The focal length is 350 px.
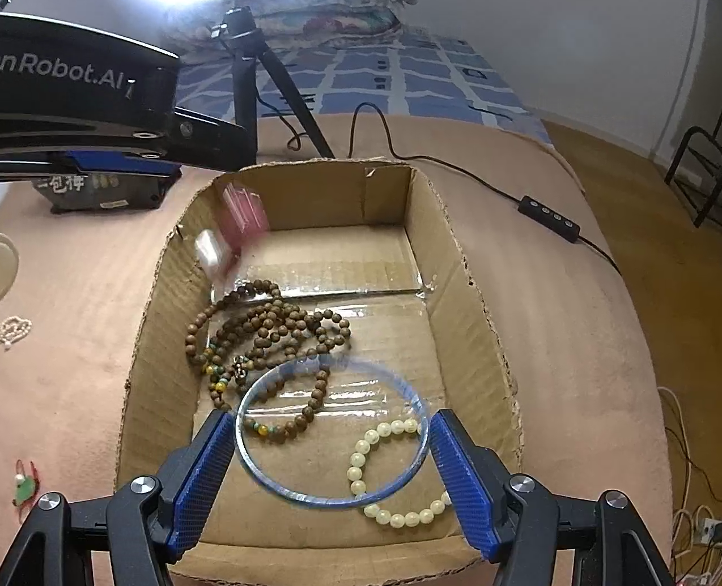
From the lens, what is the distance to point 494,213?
0.325 metres

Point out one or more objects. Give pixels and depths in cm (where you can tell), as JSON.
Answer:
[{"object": "watch", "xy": [243, 219]}, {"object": "blue bangle", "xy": [413, 401]}, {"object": "pale bead bracelet", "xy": [385, 491]}, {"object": "pearl string", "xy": [12, 331]}, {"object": "cardboard box", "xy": [476, 299], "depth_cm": 17.6}]

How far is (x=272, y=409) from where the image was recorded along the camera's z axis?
0.192 metres

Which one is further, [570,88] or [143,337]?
[570,88]

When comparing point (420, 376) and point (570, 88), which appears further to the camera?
point (570, 88)

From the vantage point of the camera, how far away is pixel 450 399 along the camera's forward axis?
195 mm

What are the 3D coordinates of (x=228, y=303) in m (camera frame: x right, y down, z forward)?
(-0.094, 0.006, 0.235)

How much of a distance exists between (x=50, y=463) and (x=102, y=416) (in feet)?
0.215

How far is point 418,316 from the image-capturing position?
0.239 metres

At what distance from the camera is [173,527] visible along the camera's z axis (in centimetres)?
5.6

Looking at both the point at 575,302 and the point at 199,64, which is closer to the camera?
the point at 575,302

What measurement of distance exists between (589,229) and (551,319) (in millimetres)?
163

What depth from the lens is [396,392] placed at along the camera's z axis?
0.203 m

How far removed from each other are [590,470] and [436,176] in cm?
31.4

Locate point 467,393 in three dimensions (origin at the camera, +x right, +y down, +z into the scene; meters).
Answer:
(0.058, 0.053, 0.177)

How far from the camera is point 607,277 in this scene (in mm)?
283

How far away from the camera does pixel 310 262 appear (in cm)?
26.6

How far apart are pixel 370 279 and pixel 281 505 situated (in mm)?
164
